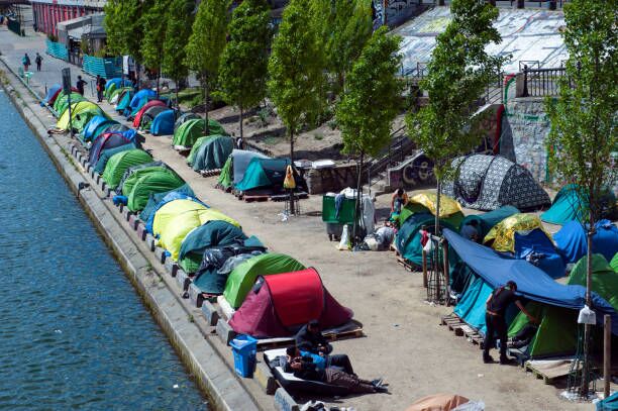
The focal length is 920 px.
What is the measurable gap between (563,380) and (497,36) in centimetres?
953

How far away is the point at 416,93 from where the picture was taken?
109 ft

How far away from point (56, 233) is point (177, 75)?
20.7 meters

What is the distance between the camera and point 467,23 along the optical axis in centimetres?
2194

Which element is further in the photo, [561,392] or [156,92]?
[156,92]

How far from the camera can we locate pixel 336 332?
18547mm

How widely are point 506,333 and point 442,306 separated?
3592 millimetres

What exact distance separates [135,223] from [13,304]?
5524 mm

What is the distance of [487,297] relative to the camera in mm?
18469

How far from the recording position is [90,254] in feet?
91.2

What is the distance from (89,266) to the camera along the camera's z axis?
26.6 meters

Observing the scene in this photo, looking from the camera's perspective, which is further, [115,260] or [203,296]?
[115,260]

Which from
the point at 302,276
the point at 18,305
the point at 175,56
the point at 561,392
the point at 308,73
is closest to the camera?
the point at 561,392

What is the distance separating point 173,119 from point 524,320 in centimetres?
3146

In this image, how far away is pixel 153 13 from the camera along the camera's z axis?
5184cm

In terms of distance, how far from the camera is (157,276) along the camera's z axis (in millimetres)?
23375

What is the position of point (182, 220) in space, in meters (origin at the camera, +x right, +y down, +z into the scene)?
(-3.40, 0.41, 24.62)

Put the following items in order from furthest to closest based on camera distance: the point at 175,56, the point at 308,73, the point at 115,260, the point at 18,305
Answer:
the point at 175,56
the point at 308,73
the point at 115,260
the point at 18,305

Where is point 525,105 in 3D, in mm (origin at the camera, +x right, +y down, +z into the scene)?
(7616, -3515, 32250)

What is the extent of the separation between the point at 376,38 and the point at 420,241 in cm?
627

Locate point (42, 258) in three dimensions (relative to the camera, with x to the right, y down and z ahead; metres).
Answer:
(-7.89, 1.56, 27.20)

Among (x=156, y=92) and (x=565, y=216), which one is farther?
(x=156, y=92)

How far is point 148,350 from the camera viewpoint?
2014 centimetres
